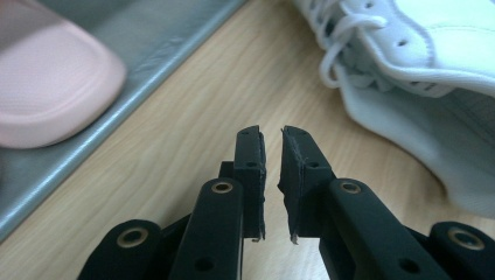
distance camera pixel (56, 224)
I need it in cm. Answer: 13.9
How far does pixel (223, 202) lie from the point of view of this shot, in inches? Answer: 2.6
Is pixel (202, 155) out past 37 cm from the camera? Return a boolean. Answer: False
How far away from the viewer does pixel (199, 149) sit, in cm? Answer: 16.9
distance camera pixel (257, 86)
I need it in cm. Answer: 20.0
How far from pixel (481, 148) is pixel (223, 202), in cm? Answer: 20.1
